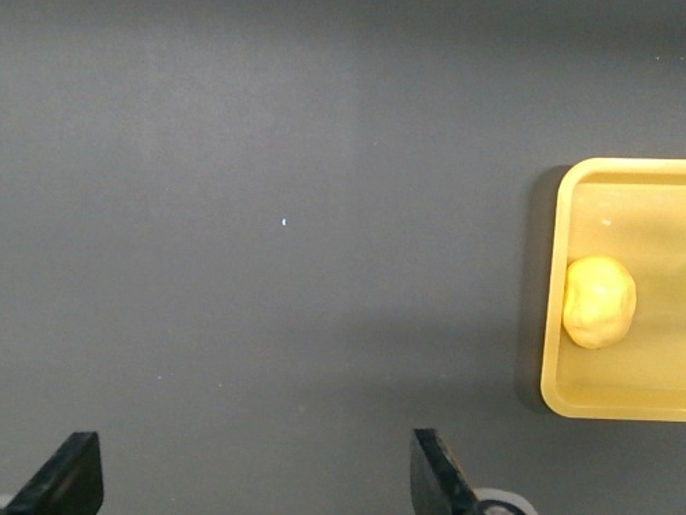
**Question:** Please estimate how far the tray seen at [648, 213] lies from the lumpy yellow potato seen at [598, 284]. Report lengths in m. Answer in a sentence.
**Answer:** The estimated distance from the lumpy yellow potato seen at [598, 284] to the tray seen at [648, 213] is 0.100 m.

